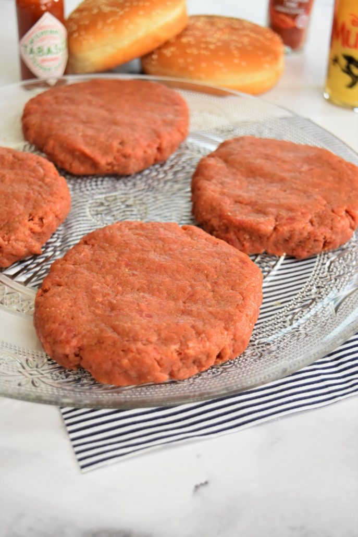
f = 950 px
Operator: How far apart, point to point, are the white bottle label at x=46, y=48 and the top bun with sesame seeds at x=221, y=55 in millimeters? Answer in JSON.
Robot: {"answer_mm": 120}
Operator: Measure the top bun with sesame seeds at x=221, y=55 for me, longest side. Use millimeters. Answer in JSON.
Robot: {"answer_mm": 99}
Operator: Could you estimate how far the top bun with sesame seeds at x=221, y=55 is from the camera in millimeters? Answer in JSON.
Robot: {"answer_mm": 653}
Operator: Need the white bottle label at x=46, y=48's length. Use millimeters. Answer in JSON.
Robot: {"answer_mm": 44}
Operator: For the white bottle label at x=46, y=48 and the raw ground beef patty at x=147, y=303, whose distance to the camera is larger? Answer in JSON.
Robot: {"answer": "white bottle label"}
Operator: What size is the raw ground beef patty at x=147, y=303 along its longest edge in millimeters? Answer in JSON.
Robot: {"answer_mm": 113}
